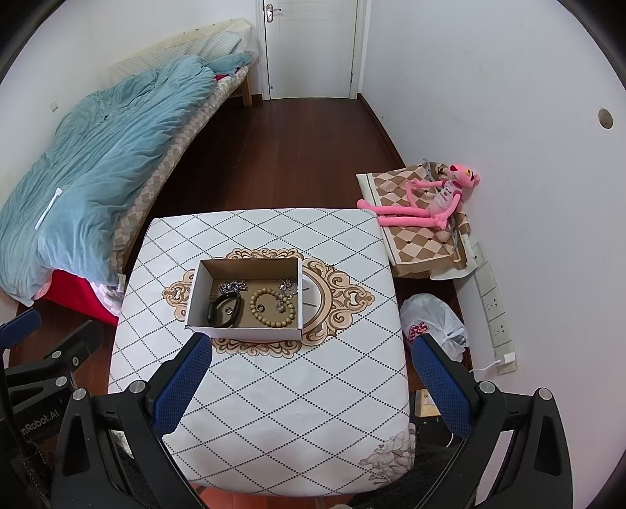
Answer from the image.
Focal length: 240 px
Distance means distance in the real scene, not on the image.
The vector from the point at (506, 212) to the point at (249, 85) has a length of 2280 mm.
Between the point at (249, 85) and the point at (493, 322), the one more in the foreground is the point at (493, 322).
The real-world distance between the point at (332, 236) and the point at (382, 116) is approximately 1493 mm.
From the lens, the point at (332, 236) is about 494 mm away.
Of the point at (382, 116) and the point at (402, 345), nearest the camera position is the point at (402, 345).
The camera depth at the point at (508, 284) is 522 mm.
